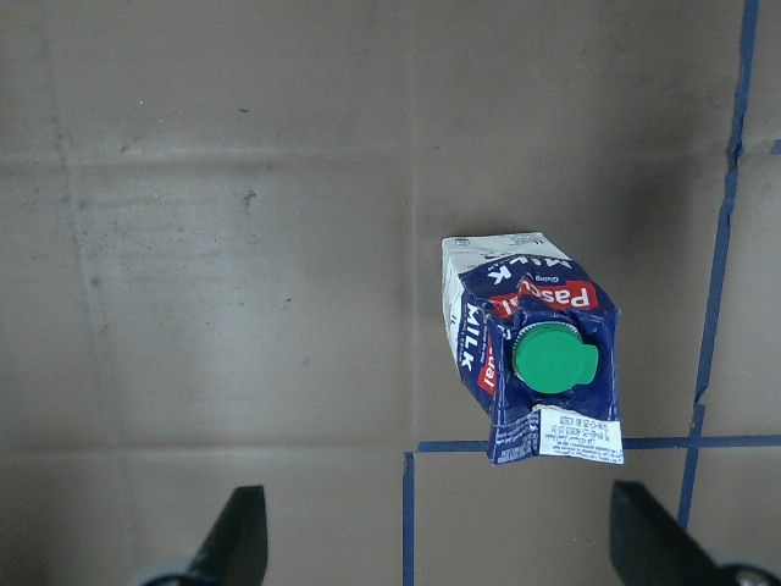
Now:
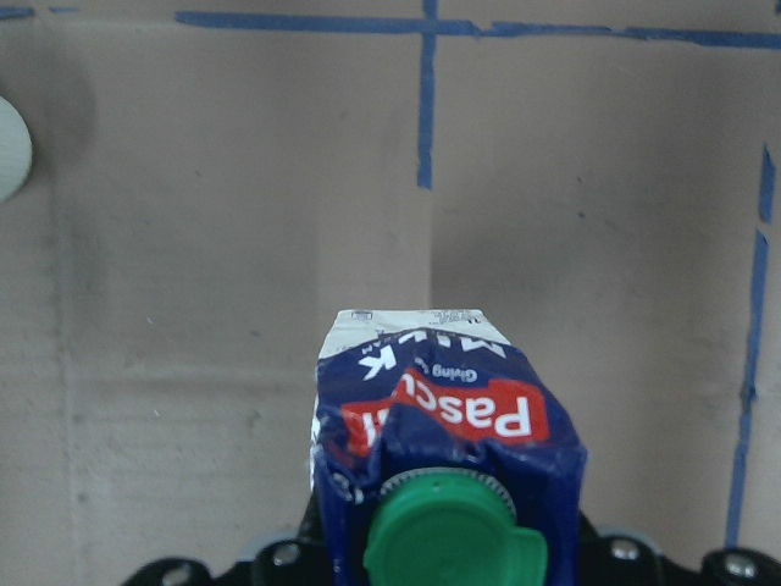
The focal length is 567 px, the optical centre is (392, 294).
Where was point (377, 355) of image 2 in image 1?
moved
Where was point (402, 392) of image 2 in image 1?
moved
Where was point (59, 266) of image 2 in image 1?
[47, 50]
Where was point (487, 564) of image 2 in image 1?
moved
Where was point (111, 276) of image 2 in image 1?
[99, 57]
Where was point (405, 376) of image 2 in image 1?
moved
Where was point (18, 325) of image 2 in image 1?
[17, 113]
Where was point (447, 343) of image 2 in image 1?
moved
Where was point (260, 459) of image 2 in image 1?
[259, 238]
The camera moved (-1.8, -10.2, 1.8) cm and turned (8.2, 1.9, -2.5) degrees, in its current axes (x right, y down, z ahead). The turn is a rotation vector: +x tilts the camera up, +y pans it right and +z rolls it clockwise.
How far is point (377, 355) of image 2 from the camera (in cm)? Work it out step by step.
Same point in image 1: it moved, so can't triangulate
Estimated depth ≈ 16.6 cm
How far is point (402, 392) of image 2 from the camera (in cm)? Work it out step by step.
Same point in image 1: it moved, so can't triangulate
Estimated depth ≈ 13.8 cm
